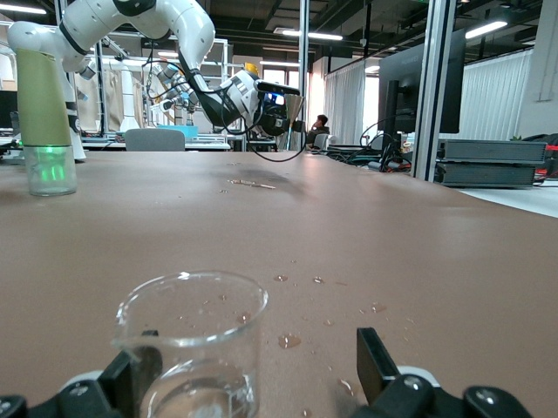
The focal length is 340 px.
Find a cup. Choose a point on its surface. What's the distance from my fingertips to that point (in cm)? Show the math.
Where the fingertips would meet: pixel (258, 333), depth ≈ 16.4 cm
Cup: pixel (188, 326), depth ≈ 20.8 cm
Forward = object depth − fingertip depth = 20.8 − 16.4 = 4.4 cm
Right of the fingertips ≈ -4.6 cm
Down from the fingertips ≈ 1.2 cm
Total distance = √(forward² + right² + down²) = √(4.4² + (-4.6)² + 1.2²) = 6.5 cm
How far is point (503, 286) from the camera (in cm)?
27.8
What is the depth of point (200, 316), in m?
0.218
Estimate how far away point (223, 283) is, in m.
0.266
